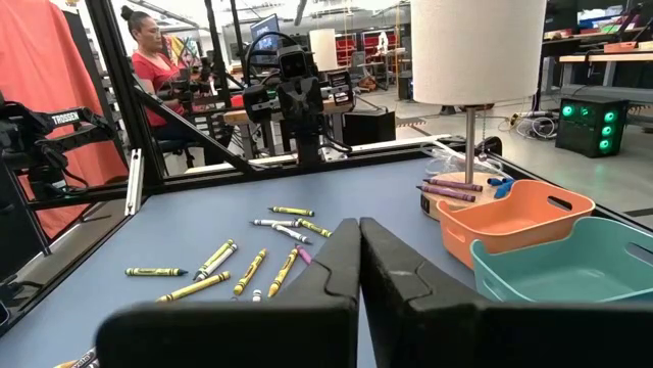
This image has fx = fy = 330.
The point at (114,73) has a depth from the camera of 0.65 m.
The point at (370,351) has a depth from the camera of 0.28 m.
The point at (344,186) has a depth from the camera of 0.66 m.
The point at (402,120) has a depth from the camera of 4.27 m.
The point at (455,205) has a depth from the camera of 0.45 m.
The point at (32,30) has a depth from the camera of 2.26 m.
